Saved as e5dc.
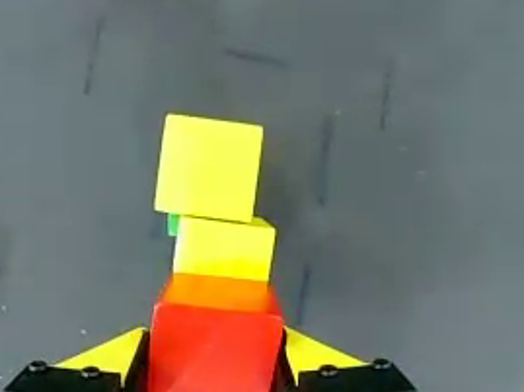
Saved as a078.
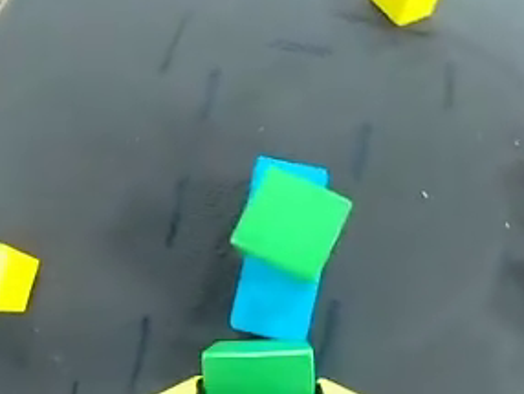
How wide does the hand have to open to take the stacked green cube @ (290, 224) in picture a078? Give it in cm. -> about 3.0 cm
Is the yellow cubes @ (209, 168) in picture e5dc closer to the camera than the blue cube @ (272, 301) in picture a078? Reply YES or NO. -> YES
